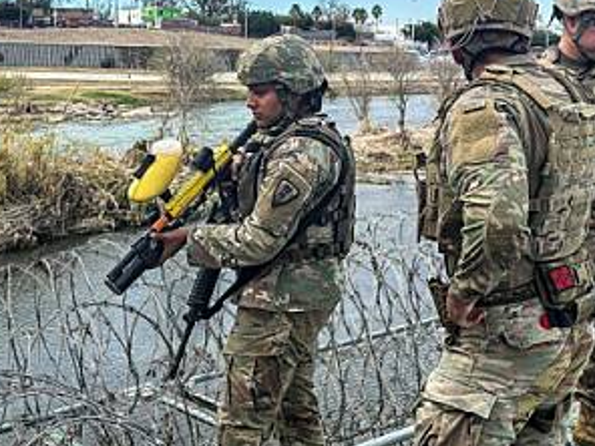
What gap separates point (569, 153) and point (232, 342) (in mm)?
1445

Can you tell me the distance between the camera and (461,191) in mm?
2733

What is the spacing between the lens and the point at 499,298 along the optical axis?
2806 millimetres

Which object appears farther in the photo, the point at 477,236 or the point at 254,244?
the point at 254,244

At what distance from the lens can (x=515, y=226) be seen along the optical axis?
2.64 m

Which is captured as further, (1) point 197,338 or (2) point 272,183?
(1) point 197,338

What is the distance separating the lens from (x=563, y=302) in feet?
9.29

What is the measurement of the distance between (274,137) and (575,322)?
1.33 metres

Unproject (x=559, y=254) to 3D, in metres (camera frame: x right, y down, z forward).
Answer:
(0.82, 0.09, 2.86)

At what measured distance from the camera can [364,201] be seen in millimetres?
19203

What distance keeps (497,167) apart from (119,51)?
2708 inches

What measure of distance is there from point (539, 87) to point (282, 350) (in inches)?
54.1

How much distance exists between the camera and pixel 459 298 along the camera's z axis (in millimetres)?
2787

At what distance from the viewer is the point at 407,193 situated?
67.3ft

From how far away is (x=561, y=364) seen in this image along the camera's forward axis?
2.93 meters

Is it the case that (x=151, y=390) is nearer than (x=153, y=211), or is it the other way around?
(x=153, y=211)

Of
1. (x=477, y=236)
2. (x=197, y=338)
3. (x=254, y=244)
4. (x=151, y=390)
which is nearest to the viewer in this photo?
(x=477, y=236)

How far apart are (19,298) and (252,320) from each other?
8.31 metres

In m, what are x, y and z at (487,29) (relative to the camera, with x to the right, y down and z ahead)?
(0.63, -0.64, 2.98)

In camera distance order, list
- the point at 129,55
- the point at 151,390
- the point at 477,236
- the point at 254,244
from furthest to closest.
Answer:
1. the point at 129,55
2. the point at 151,390
3. the point at 254,244
4. the point at 477,236

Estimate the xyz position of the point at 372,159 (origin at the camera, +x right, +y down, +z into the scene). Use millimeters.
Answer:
(2163, -1839, 25974)

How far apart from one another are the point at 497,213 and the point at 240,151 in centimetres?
134

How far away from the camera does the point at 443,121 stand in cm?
288
